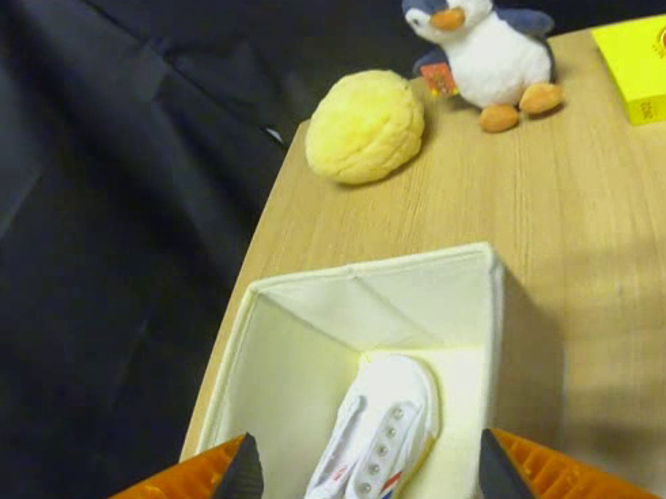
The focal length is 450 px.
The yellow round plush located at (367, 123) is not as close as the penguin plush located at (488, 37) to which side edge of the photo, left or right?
Right
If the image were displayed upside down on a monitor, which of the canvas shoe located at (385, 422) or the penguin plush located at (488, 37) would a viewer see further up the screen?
The canvas shoe
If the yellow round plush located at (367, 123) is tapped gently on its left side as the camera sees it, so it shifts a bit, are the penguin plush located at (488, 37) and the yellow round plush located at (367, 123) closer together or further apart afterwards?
Closer together
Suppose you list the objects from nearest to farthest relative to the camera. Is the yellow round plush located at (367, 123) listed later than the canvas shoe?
Yes
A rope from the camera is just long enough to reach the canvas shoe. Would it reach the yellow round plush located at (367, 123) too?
No
